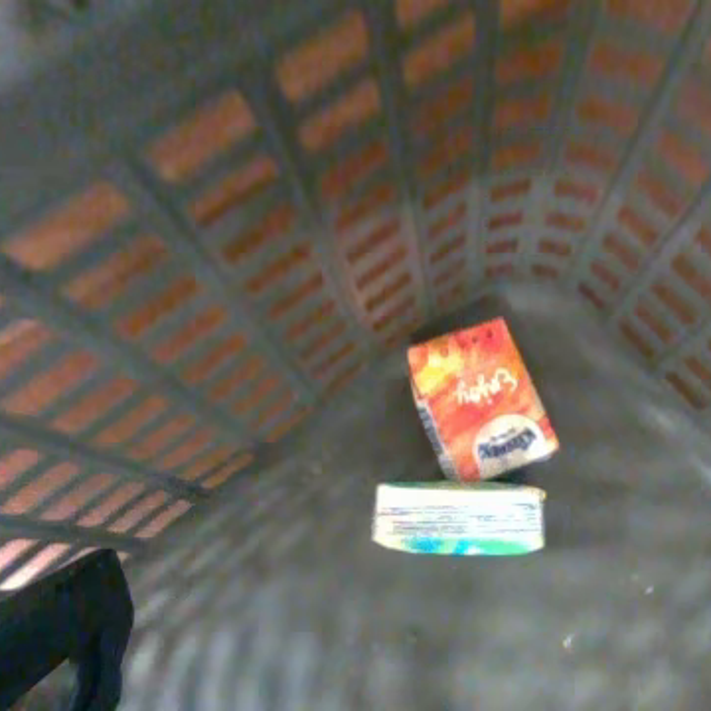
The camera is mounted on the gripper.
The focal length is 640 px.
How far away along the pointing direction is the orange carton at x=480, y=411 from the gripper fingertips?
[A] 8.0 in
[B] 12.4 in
[A]
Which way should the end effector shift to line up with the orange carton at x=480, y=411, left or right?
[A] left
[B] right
[B]
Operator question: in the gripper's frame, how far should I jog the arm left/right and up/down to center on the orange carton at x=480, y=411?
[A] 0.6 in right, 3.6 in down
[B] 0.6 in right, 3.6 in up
[A]
